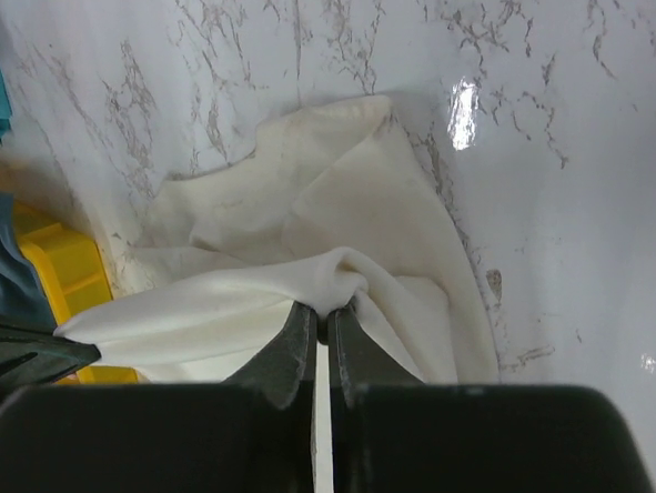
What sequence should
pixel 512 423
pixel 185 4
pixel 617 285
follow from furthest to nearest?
pixel 185 4, pixel 617 285, pixel 512 423

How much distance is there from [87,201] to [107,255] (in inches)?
2.36

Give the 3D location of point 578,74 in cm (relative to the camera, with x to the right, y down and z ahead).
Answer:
(8.8, -6.0, 14.9)

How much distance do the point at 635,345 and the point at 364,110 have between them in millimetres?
152

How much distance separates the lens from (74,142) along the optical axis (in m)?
0.395

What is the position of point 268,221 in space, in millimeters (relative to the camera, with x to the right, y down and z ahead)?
(-37, -15, 269)

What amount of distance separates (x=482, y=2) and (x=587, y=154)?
68 millimetres

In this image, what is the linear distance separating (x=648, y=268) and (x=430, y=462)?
17.1 centimetres

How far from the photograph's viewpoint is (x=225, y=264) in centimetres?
30.6

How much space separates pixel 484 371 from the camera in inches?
8.55

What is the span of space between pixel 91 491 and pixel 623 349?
0.667ft

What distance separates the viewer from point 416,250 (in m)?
0.211

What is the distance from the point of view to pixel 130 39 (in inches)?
11.36

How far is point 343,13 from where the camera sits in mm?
192

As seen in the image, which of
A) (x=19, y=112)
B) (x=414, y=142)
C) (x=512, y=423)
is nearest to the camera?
(x=512, y=423)

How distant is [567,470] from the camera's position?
0.100ft

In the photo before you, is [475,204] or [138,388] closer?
[138,388]

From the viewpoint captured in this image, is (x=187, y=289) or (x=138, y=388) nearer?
(x=138, y=388)

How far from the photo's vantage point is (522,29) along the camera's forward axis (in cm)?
15.4

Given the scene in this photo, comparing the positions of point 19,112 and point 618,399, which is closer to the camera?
point 618,399

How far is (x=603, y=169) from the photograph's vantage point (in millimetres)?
156

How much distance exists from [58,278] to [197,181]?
0.222 m

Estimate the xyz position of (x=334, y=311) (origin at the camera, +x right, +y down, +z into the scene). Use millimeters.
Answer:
(2, 19, 125)
